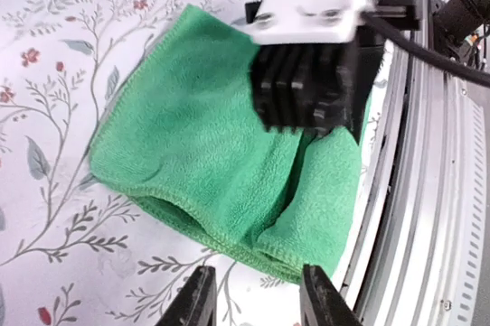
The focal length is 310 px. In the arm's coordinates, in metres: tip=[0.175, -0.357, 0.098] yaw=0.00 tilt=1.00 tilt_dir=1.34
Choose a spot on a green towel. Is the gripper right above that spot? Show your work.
Green towel: at (183, 144)
Where the gripper would land: (209, 278)
Error right in the picture ~ -0.024 m
Error up in the picture ~ 0.075 m
Picture right, in the arm's axes = (cos(yaw), sin(yaw)) = (cos(0.00), sin(0.00)) = (1.000, 0.000)
Picture up, in the arm's axes = (-sin(yaw), cos(yaw)) = (0.000, 1.000)
Move = error right * picture right + error up * picture up = -0.024 * (1.000, 0.000) + 0.075 * (0.000, 1.000) = (-0.024, 0.075) m
Goal = tip + move = (0.175, -0.357) + (-0.024, 0.075) = (0.151, -0.282) m
Length of the move = sqrt((-0.024)**2 + 0.075**2) = 0.079 m
Lined up (within 0.02 m)? 0.079 >= 0.02, so no
